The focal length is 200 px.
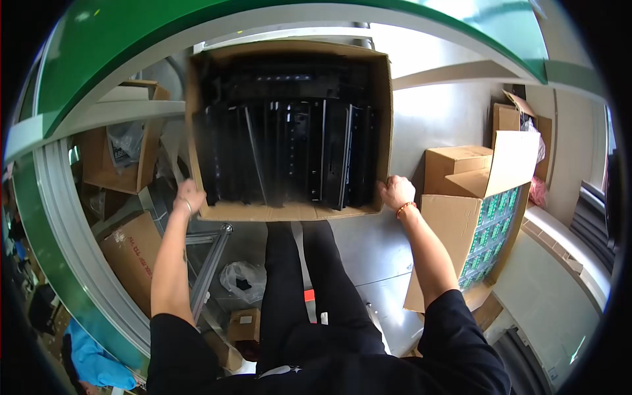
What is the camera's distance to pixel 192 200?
37.5 centimetres

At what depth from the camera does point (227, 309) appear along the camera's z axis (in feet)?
4.220

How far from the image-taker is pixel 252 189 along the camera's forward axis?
49.2 cm

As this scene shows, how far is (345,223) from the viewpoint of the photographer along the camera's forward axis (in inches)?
43.68

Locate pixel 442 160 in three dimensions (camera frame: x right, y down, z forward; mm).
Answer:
(607, -181, 796)

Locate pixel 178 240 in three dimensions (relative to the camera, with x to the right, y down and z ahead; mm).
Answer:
(-246, 74, 304)

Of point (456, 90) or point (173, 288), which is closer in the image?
point (173, 288)

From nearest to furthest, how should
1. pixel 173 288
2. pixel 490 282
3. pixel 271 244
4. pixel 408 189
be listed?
pixel 173 288 → pixel 408 189 → pixel 271 244 → pixel 490 282

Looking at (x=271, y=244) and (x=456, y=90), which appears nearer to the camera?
(x=271, y=244)

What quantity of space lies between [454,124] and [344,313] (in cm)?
114.1

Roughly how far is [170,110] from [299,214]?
45.6 cm

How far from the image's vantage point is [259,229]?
3.343ft

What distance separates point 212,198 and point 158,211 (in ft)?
1.785

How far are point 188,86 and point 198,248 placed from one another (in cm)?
104.5

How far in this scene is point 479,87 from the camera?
2.548ft

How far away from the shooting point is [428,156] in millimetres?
947

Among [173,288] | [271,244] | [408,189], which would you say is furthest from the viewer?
[271,244]

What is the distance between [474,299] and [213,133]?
1596 millimetres

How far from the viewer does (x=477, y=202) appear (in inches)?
20.92

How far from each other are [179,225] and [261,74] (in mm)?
366

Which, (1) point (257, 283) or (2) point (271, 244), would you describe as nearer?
(2) point (271, 244)

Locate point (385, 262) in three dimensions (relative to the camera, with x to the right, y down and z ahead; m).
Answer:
(0.496, 0.434, 1.273)

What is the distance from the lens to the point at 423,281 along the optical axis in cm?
33.5
